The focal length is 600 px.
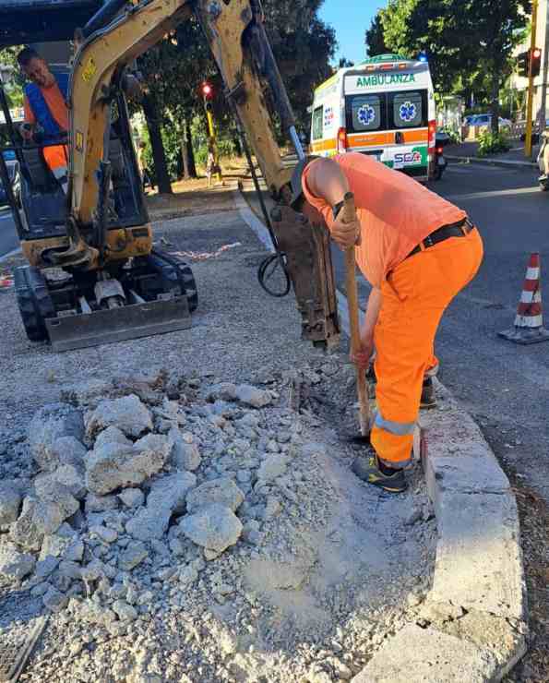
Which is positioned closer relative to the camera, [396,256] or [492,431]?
[396,256]

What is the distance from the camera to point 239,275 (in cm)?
809

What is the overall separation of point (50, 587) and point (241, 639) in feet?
2.62

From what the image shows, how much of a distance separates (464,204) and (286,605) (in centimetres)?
1211

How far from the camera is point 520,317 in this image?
504 cm

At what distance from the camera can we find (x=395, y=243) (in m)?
2.56

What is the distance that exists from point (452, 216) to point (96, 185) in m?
3.85

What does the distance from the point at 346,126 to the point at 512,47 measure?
64.2 feet

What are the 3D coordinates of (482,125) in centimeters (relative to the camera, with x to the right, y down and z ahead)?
(1315, -1365, 3775)

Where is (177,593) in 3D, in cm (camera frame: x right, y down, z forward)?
(-37, 97, 229)

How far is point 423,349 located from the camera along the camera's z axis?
264 cm

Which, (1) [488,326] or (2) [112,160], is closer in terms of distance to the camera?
(1) [488,326]

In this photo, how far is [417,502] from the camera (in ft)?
9.37

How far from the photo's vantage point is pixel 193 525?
2.42 meters

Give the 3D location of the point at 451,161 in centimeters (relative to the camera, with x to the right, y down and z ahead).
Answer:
(793, -807, 2667)

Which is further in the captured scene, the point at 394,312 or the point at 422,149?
the point at 422,149

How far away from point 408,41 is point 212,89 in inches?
731

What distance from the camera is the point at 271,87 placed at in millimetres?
3865

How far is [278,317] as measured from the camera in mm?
6008

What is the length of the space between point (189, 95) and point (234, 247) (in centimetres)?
1110

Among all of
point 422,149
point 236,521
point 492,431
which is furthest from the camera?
point 422,149

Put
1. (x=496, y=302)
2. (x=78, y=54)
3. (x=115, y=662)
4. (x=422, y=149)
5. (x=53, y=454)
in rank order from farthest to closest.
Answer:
(x=422, y=149) → (x=496, y=302) → (x=78, y=54) → (x=53, y=454) → (x=115, y=662)

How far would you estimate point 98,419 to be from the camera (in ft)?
10.0
